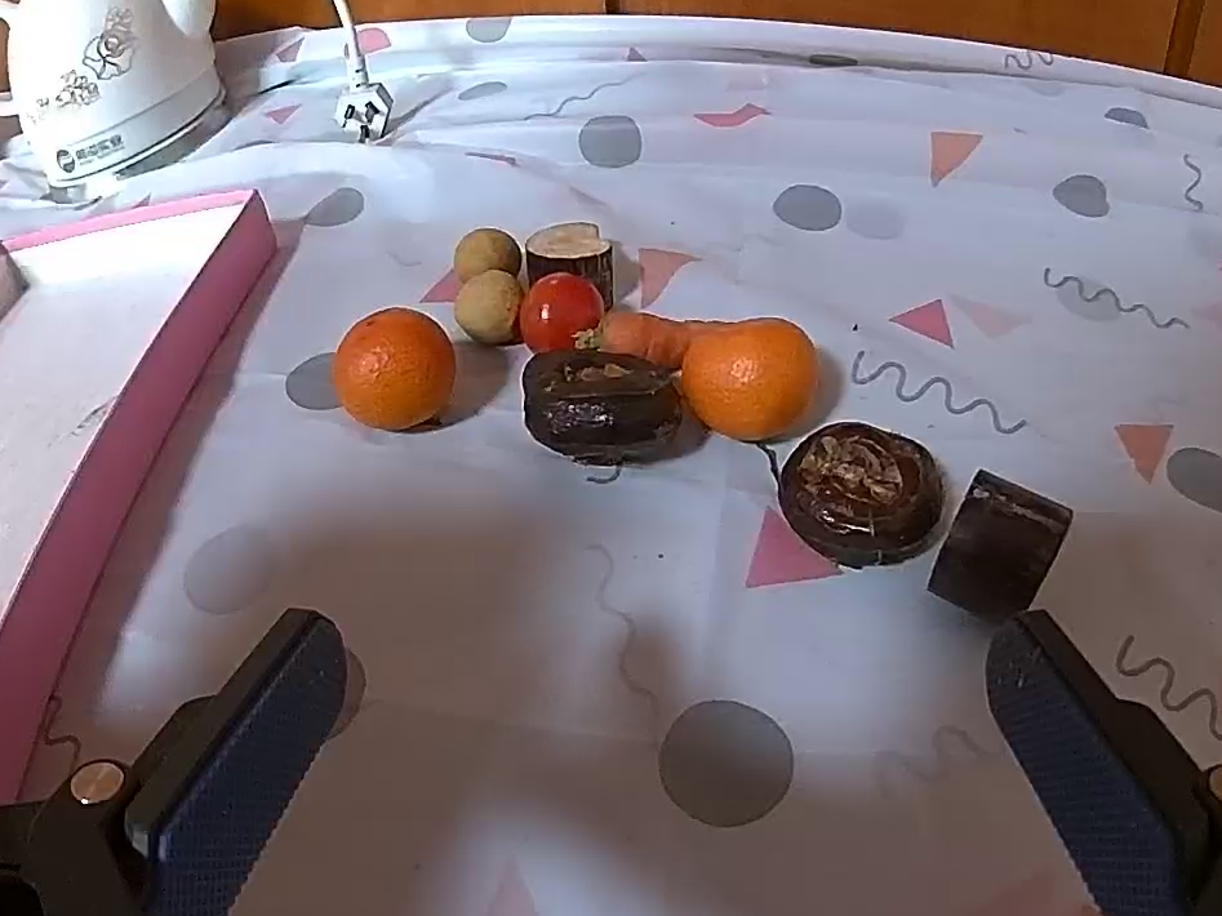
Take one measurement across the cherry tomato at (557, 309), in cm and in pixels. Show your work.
Physical size ~ 3.0 cm
Edges: (523, 338), (592, 282)
Size in pixels = sqrt((592 - 523)**2 + (338 - 282)**2) = 89 px
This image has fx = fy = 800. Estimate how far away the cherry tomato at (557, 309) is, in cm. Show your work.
Depth = focal length * physical size / size in pixels = 800 * 3.0 / 89 = 27.0 cm
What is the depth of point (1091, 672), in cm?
8.4
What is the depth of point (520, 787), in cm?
15.9
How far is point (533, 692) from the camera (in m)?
0.178
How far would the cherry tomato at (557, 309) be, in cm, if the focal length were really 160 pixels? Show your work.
Depth = focal length * physical size / size in pixels = 160 * 3.0 / 89 = 5.4 cm
